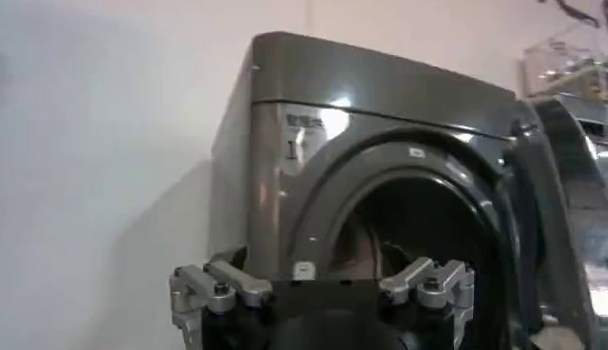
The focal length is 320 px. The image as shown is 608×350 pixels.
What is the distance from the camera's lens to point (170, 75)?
4.299 feet

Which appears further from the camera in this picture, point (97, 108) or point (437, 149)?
point (97, 108)

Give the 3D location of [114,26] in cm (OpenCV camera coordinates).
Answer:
(-76.0, -59.4, 127.0)

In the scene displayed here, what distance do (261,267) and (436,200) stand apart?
0.40m

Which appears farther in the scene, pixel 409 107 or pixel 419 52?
pixel 419 52

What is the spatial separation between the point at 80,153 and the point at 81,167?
50 millimetres

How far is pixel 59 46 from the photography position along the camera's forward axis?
3.877 ft

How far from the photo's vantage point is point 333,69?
587mm

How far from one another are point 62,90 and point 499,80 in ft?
8.01

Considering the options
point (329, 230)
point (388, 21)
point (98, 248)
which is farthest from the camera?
point (388, 21)

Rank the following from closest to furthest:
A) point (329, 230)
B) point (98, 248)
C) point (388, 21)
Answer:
point (329, 230)
point (98, 248)
point (388, 21)

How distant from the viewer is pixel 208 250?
120.6 cm

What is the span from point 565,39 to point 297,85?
316.2cm

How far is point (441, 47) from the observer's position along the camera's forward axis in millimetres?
1987

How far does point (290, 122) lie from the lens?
540mm

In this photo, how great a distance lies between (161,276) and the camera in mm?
1121

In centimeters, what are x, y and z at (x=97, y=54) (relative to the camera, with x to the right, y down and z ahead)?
(-79.6, -46.5, 122.4)

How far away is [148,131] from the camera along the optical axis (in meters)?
1.23

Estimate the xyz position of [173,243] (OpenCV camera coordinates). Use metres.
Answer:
(-0.479, 0.252, 1.166)

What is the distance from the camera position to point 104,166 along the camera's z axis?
1141mm

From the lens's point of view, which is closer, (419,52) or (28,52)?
(28,52)

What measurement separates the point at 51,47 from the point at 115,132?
1.264 feet

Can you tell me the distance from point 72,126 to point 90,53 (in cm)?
30.3
